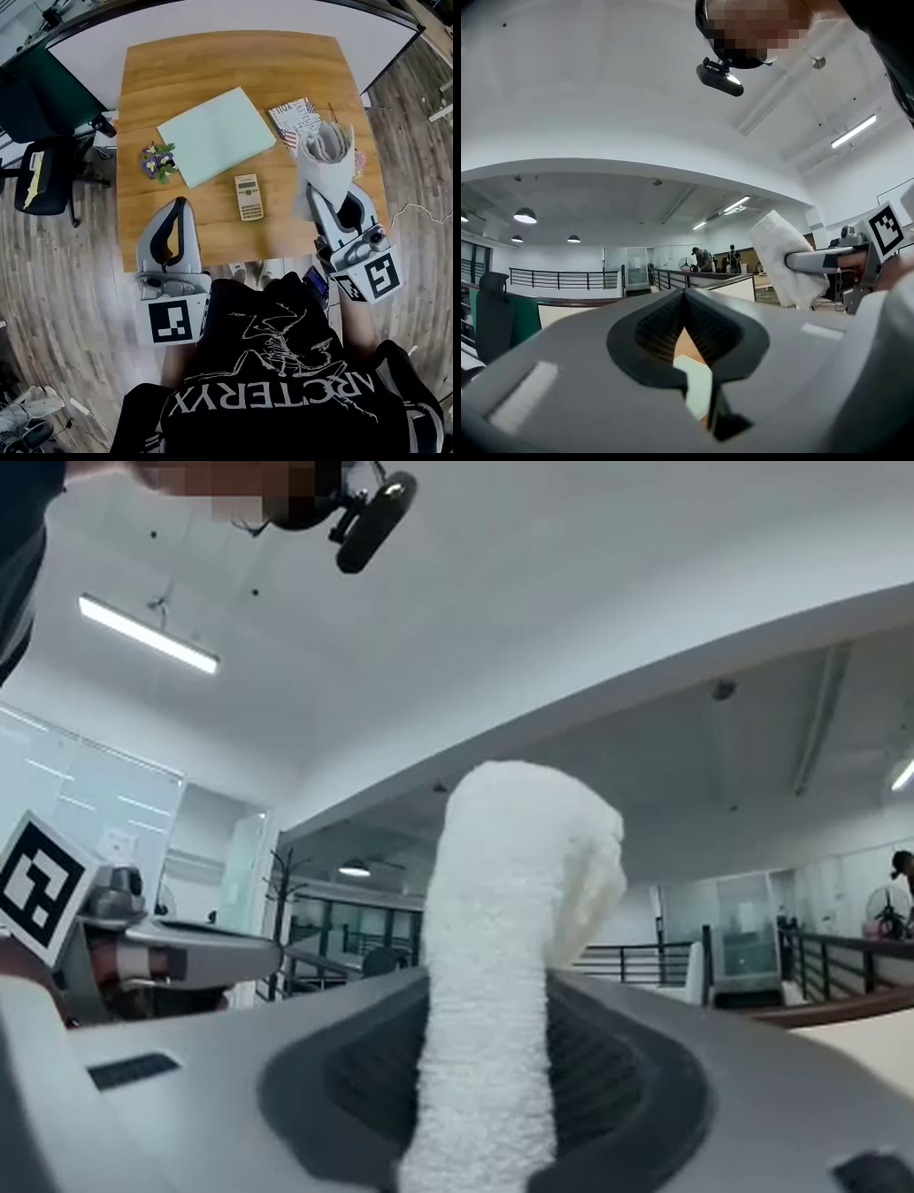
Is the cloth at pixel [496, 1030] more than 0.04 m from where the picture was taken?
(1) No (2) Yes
2
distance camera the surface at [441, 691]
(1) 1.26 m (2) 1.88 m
2
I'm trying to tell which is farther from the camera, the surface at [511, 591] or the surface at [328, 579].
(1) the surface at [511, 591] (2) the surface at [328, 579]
2
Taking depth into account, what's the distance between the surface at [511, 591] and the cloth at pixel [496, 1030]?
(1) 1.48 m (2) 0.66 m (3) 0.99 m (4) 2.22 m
4
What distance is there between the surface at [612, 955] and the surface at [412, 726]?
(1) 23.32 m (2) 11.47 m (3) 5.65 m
3
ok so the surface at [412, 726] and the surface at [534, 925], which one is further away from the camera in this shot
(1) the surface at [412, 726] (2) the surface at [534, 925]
1
